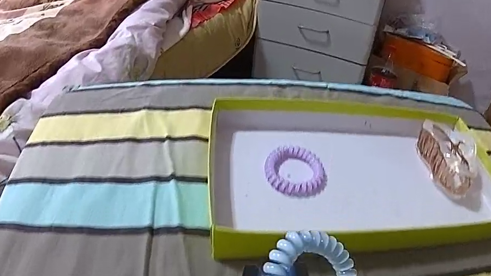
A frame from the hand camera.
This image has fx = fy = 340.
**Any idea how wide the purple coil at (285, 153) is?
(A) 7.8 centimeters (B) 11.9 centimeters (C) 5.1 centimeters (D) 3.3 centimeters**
C

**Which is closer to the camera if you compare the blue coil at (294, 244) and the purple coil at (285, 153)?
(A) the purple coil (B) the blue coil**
B

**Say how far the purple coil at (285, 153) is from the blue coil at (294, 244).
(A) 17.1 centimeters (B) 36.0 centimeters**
A

